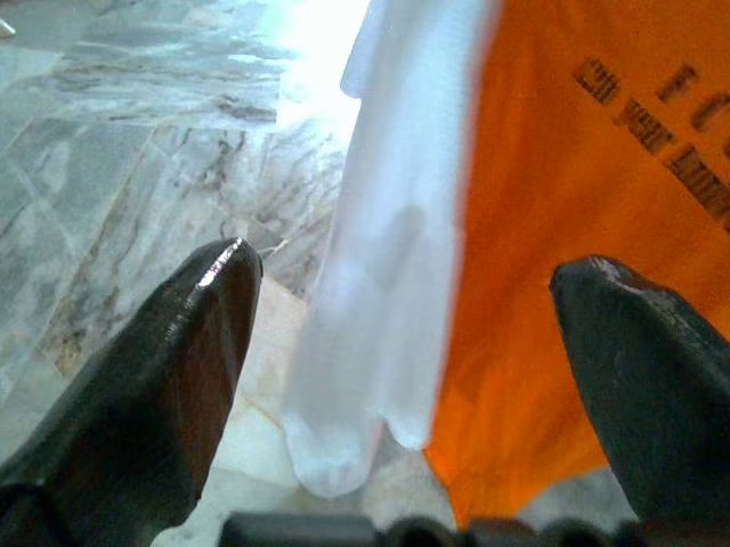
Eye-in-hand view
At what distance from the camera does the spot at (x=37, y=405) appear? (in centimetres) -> Maybe 73.1 centimetres.
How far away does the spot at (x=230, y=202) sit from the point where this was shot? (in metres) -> It's 1.049 metres away.
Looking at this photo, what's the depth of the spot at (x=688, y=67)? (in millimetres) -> It's about 322 millimetres away.
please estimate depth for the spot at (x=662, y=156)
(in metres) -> Its depth is about 0.347 metres.
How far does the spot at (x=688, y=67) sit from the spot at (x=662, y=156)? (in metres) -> I'd say 0.062 metres.
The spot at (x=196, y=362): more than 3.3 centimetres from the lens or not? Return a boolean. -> True
